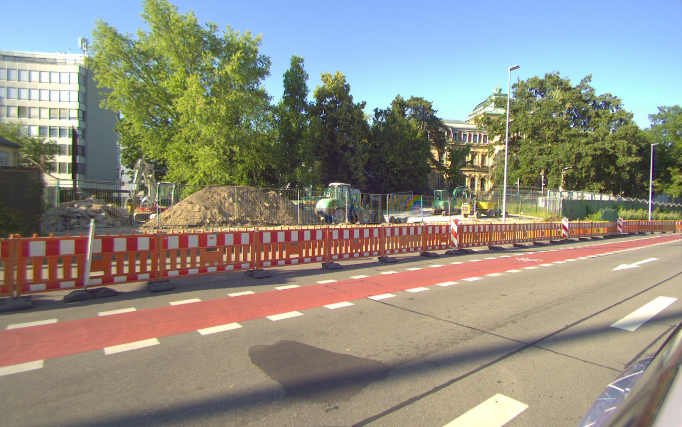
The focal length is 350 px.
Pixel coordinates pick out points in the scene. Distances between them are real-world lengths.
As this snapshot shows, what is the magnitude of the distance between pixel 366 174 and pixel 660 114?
2514 inches

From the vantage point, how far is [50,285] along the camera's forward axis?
609cm

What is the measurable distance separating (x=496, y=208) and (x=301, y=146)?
21.7m

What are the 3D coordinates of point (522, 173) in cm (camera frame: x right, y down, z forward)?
(3265, -605, 6179)

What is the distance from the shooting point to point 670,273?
29.3 feet

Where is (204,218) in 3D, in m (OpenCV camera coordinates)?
(-6.30, 0.40, 16.90)

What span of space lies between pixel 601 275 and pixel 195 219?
609 inches

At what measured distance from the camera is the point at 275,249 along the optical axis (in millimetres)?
12235

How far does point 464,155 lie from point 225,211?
65.1m

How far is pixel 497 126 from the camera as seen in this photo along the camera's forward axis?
214 feet

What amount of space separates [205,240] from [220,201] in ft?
36.8

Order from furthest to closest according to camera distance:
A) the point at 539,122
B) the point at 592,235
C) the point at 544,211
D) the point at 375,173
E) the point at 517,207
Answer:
the point at 539,122, the point at 375,173, the point at 517,207, the point at 544,211, the point at 592,235

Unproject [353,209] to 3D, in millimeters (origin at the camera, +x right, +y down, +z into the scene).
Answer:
(1140, 25, 24147)

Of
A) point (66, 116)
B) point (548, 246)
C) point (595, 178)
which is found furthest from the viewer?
point (66, 116)

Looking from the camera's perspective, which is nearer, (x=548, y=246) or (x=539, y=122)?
(x=548, y=246)

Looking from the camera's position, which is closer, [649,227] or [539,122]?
[649,227]

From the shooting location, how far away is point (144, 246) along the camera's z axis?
704 cm

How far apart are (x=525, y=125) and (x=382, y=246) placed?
52.0 meters

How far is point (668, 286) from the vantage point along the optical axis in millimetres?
7243

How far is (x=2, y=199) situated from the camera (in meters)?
9.99

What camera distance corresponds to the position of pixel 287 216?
1966 centimetres

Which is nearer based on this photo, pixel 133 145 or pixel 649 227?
pixel 649 227

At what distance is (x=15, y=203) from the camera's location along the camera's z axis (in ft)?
33.4
